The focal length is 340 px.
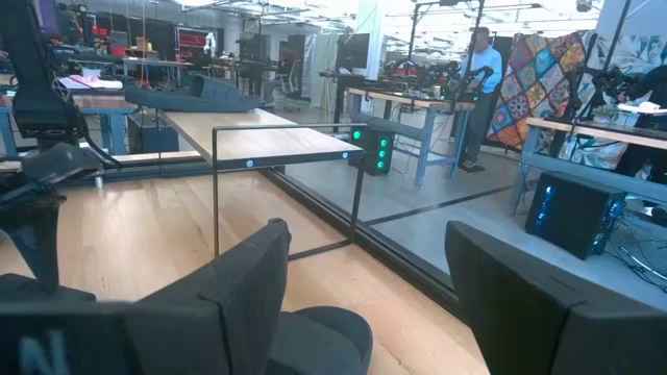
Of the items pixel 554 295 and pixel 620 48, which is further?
pixel 620 48

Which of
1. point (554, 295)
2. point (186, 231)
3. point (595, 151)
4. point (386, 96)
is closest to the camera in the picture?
point (554, 295)

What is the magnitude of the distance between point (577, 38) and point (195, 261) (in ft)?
16.936

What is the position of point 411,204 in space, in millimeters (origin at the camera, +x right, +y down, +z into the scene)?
(661, 164, 2838)

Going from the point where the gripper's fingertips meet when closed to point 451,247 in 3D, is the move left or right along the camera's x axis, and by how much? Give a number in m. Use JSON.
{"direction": "right", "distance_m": 0.026}

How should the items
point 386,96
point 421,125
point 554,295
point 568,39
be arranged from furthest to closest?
point 568,39
point 421,125
point 386,96
point 554,295

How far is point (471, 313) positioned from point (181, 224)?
51.1 cm

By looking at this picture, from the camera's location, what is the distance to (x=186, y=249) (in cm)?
45.8

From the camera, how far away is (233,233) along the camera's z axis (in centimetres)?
51.1

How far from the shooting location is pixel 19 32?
0.485m

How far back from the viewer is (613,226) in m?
2.237

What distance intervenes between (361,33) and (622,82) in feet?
7.326

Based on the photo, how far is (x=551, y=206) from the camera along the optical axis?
2373 mm

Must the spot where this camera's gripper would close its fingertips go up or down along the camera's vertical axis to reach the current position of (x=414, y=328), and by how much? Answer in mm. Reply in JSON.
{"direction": "down", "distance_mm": 133}

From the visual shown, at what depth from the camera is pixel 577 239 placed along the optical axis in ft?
7.321

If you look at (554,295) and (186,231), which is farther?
(186,231)

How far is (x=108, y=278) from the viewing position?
1.264ft

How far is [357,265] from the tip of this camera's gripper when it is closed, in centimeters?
36.3

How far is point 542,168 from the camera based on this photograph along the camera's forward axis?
2.549m

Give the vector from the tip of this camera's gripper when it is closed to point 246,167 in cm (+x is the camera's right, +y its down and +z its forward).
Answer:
(-10.4, -3.8, 25.6)

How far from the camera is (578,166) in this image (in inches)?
92.74

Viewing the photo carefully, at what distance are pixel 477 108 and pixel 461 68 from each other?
470 mm

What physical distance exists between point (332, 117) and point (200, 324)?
12.697 ft

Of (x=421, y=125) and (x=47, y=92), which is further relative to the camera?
(x=421, y=125)

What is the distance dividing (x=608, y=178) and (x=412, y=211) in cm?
132.1

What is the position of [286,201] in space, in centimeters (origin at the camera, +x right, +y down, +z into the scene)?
(-8.9, 3.1, 64.4)

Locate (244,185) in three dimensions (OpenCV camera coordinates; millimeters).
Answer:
(-183, 1, 699)
